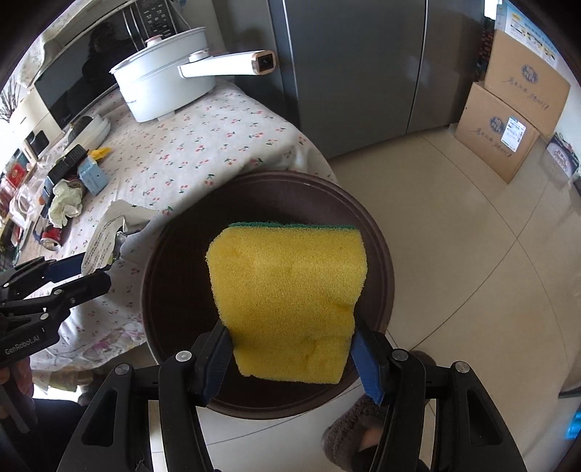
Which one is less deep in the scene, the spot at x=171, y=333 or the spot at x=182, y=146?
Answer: spot at x=171, y=333
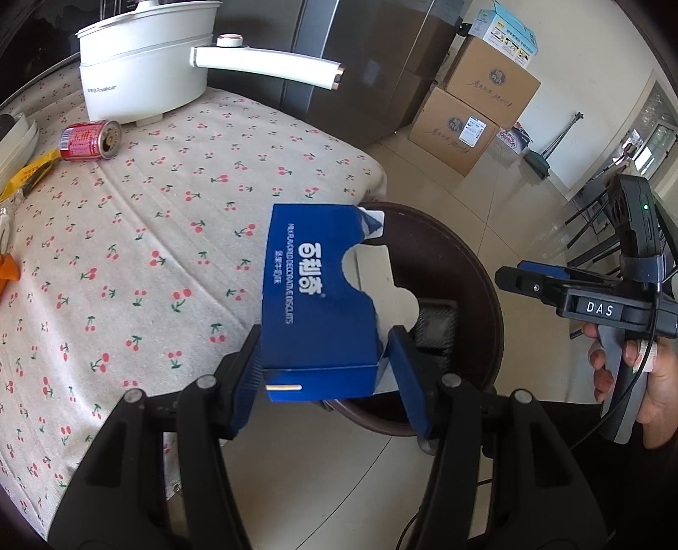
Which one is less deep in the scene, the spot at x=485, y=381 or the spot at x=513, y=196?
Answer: spot at x=485, y=381
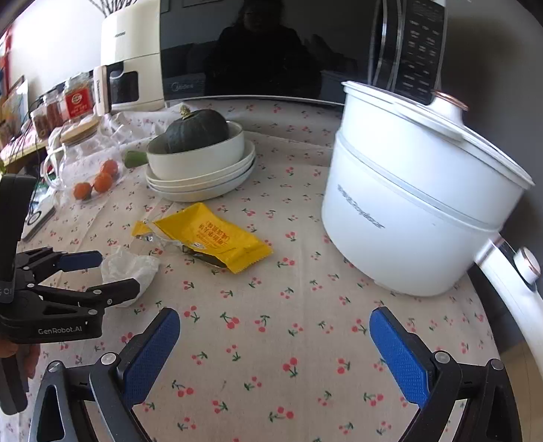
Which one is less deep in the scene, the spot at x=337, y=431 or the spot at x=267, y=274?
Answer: spot at x=337, y=431
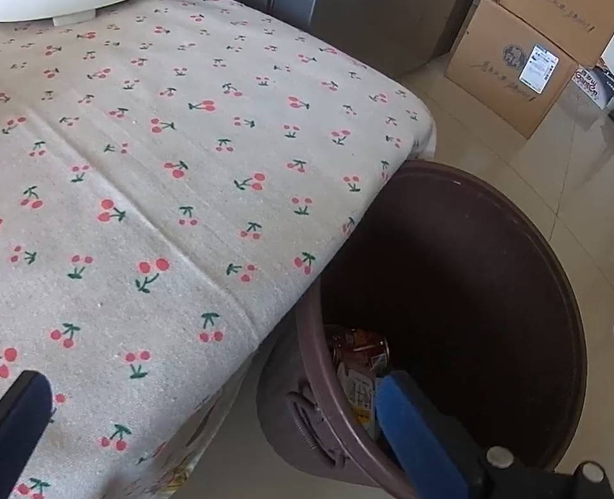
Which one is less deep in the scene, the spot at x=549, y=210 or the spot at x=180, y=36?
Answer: spot at x=180, y=36
